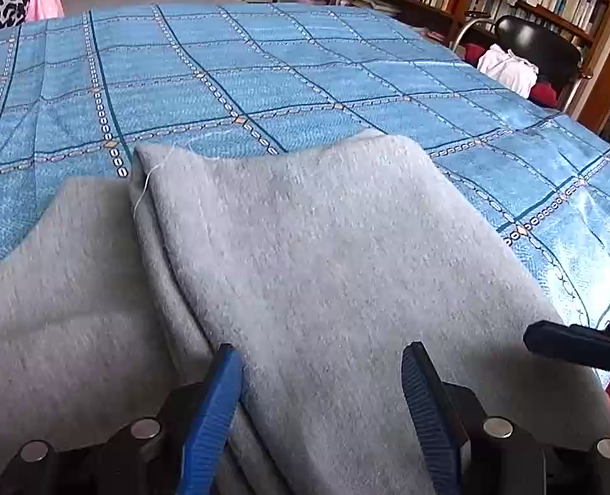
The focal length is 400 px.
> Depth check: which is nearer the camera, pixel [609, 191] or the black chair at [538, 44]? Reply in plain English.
Comparing pixel [609, 191] and the black chair at [538, 44], the smaller distance from the camera belongs to pixel [609, 191].
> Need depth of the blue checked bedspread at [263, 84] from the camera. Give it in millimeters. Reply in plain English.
The distance from the camera to the blue checked bedspread at [263, 84] is 447 millimetres.
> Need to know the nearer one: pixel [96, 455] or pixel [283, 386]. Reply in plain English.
Of pixel [96, 455] and pixel [283, 386], the shallower in depth is pixel [96, 455].
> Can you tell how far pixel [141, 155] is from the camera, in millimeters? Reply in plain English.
From where the picture was taken, pixel [141, 155] is about 183 millimetres away.
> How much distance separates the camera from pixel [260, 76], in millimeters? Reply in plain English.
Relative to the camera, pixel [260, 76] sits at a depth of 466 millimetres.
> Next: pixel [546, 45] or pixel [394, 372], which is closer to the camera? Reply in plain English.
In the comparison between pixel [546, 45] and pixel [394, 372], the closer to the camera is pixel [394, 372].
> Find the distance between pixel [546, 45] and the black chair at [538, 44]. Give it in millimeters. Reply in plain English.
Pixel [546, 45] and the black chair at [538, 44] are 35 millimetres apart.
